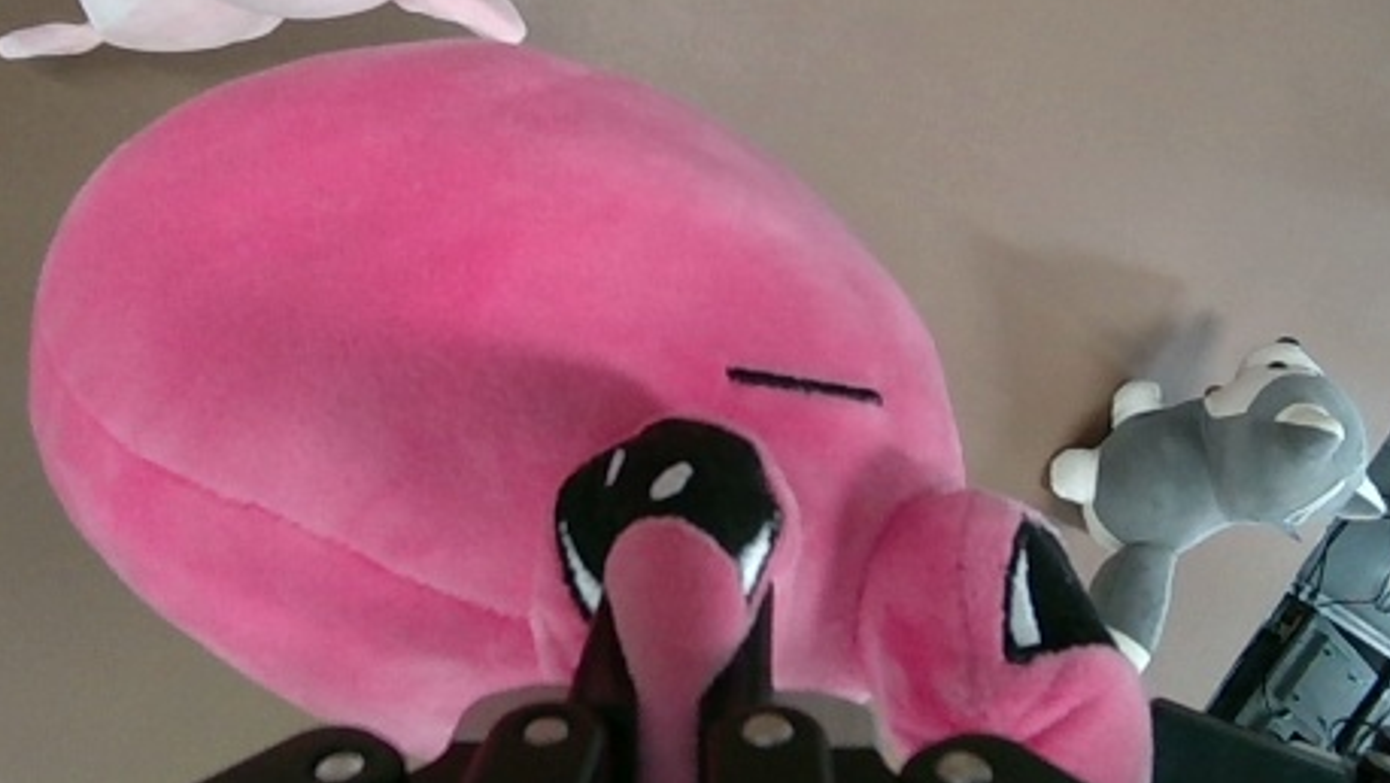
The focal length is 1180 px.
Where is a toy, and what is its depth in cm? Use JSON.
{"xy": [1267, 450], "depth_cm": 77.4}
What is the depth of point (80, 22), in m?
0.449
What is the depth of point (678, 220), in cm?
19.7
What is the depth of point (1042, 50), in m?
0.721
